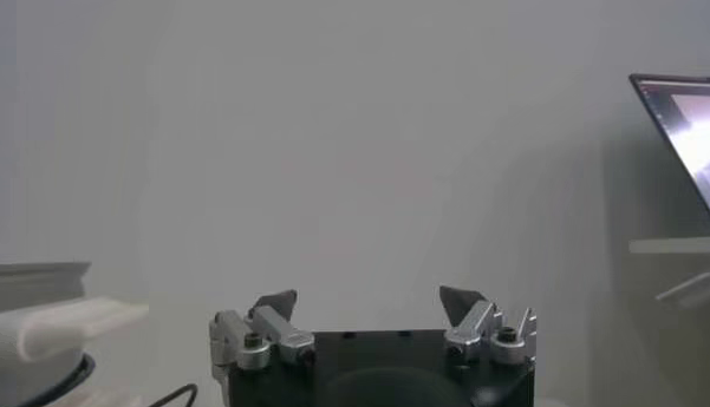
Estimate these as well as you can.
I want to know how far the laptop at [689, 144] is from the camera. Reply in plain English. Relative to the camera, the laptop at [689, 144] sits at a depth of 0.490 m.
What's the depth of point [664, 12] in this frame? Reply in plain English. The distance between the lens and point [664, 12] is 0.626 m.
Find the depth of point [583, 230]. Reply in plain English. The z-distance from the camera to point [583, 230] is 0.569 m.
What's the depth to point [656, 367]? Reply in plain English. From the look of it, point [656, 367] is 0.557 m from the camera.
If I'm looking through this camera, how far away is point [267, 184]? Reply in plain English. The estimated depth of point [267, 184] from the camera is 0.530 m.
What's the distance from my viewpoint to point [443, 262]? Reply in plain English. Point [443, 262] sits 0.543 m from the camera.
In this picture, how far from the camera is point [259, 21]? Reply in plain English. Relative to the camera, point [259, 21] sits at a depth of 0.543 m.
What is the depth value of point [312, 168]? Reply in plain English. The camera sees point [312, 168] at a depth of 0.538 m.
